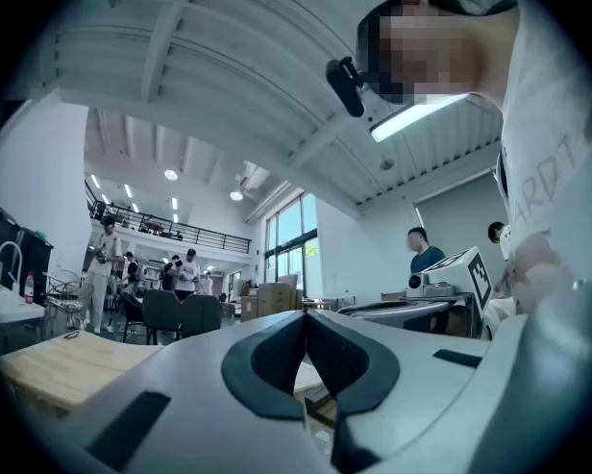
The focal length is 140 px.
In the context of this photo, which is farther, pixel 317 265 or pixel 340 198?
pixel 317 265

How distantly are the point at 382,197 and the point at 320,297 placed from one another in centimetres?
302.9

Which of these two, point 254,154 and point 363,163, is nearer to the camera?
point 254,154

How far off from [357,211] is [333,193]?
958mm

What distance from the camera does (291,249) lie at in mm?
5404

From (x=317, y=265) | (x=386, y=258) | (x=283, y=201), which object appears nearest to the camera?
(x=386, y=258)

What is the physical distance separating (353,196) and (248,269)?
5.857 meters

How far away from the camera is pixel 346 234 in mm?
3406

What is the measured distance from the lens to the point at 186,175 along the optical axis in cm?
561.6

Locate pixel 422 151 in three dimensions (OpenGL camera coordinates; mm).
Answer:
(1994, 1368, -1670)

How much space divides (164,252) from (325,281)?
6764 mm

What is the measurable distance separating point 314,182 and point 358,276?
7.112 ft

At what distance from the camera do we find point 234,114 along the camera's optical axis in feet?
4.315

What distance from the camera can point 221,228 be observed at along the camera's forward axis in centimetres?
656.5

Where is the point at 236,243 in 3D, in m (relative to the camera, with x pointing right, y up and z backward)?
(-2.905, -0.330, -6.896)

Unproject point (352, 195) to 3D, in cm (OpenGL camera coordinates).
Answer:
(115.8, 85.8, -283.9)

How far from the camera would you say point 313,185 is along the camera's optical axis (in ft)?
7.138

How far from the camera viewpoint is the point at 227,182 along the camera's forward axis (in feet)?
20.205

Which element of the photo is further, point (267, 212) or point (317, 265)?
point (267, 212)

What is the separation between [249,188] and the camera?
608.1 cm

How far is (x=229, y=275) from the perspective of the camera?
6989 millimetres

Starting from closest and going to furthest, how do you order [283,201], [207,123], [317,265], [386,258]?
[207,123] < [386,258] < [317,265] < [283,201]

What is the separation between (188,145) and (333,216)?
571.0cm
